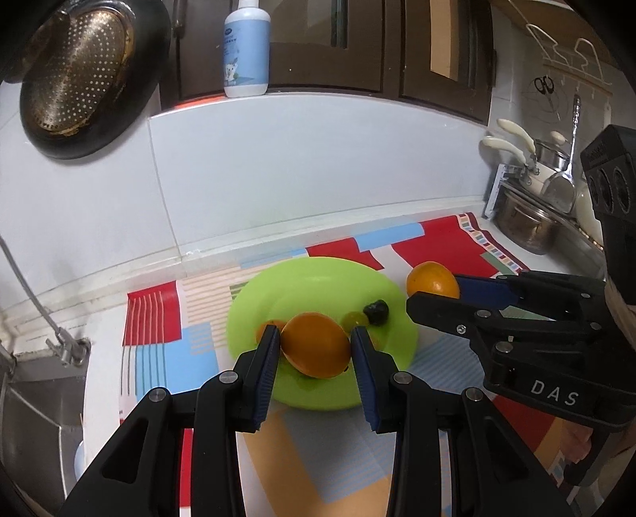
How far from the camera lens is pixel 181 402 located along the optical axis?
7.0cm

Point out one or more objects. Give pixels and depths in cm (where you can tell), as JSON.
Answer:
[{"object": "green plate", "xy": [310, 278], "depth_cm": 33.4}, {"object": "pan", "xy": [75, 75]}, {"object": "soap bottle", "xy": [247, 47]}]

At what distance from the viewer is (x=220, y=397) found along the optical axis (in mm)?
68

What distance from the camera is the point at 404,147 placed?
35.8 cm

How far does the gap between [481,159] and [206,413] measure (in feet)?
2.17

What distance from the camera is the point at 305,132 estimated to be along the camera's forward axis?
0.29 meters

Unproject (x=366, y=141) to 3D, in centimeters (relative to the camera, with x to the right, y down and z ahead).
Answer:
(7.7, -19.4, 32.8)

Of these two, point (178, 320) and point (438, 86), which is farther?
point (438, 86)

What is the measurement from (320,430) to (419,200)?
0.44 metres

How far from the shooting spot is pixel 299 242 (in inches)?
14.69

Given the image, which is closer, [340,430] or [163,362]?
[340,430]

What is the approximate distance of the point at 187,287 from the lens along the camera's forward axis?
1.021 ft

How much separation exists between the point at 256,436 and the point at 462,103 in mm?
719

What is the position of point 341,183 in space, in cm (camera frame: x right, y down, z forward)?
(4.0, -13.3, 35.8)

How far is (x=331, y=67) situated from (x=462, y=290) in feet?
1.23

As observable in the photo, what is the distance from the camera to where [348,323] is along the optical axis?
258 mm

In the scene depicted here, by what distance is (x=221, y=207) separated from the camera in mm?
306

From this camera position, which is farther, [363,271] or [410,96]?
[410,96]
